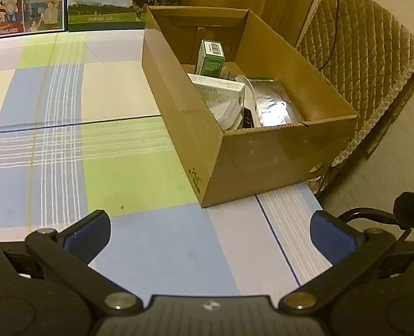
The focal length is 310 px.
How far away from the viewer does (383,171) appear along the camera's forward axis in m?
0.82

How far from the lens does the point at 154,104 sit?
50.9 centimetres

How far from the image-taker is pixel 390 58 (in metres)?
0.66

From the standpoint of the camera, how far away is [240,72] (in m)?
0.63

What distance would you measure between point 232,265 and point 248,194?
0.349ft

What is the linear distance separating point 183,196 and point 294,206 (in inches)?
6.15

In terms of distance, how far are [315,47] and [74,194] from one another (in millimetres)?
852

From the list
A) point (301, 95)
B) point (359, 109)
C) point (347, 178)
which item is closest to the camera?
point (301, 95)

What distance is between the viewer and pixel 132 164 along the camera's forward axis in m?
0.42

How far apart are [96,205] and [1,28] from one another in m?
0.52

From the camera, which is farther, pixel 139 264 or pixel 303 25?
pixel 303 25

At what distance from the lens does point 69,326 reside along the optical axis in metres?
0.05

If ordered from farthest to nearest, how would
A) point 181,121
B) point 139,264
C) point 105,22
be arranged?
point 105,22, point 181,121, point 139,264

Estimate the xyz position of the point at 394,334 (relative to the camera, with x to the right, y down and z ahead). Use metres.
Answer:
(0.037, 0.034, 0.046)

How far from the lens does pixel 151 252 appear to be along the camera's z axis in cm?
34.0

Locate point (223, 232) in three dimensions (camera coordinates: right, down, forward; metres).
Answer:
(0.021, 0.081, 0.375)

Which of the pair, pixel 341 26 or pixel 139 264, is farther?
pixel 341 26

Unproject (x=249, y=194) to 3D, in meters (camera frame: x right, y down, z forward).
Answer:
(0.057, 0.036, 0.413)

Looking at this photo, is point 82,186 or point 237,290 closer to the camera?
point 237,290

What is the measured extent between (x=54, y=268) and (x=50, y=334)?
0.03 metres

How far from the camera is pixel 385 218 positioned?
47.9cm

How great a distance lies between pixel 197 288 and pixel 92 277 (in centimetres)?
27.4

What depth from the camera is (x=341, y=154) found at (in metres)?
0.83
